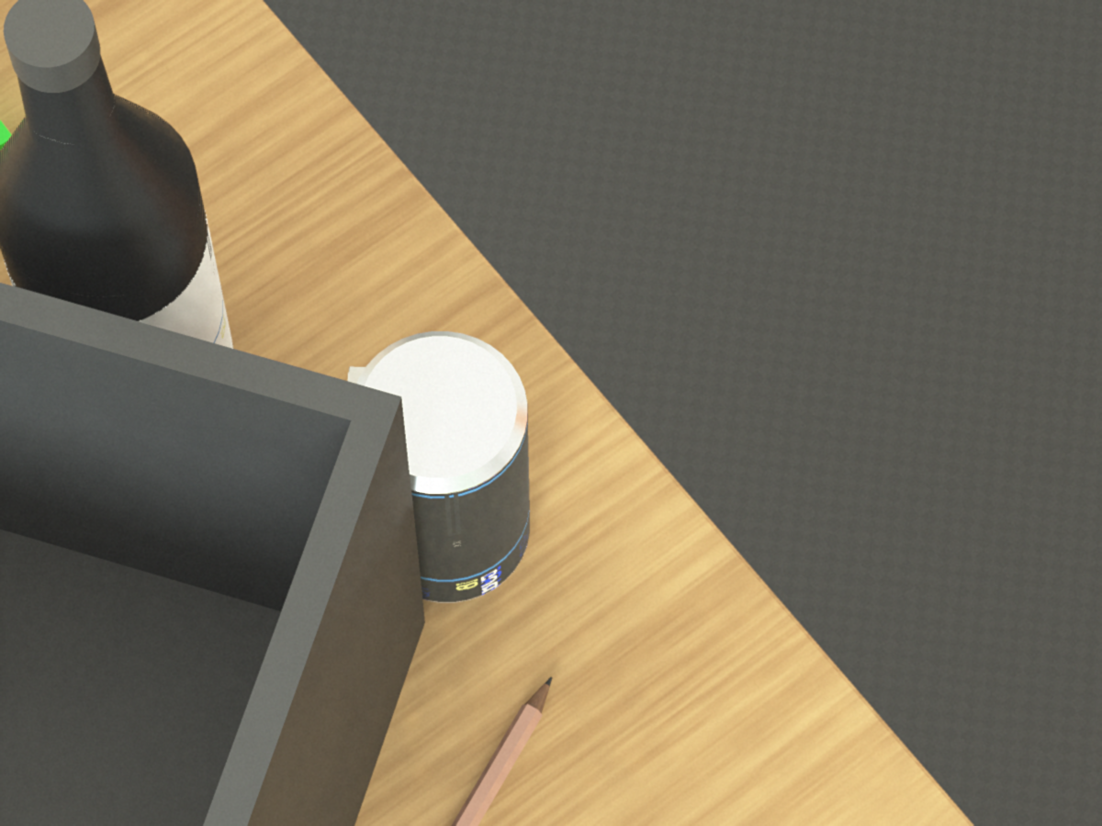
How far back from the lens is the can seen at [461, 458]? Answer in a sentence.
In this image, the depth of the can seen at [461, 458] is roughly 1.26 m.
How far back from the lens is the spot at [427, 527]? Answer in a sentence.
In this image, the depth of the spot at [427, 527] is roughly 1.29 m.
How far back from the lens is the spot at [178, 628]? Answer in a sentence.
In this image, the depth of the spot at [178, 628] is roughly 1.36 m.
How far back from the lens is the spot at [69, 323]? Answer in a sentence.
In this image, the depth of the spot at [69, 323] is roughly 1.17 m.
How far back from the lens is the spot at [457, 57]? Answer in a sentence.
In this image, the depth of the spot at [457, 57] is roughly 2.52 m.
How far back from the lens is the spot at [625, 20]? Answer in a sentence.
In this image, the depth of the spot at [625, 20] is roughly 2.54 m.
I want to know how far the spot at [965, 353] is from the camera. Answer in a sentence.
The picture puts the spot at [965, 353] at a depth of 2.42 m.
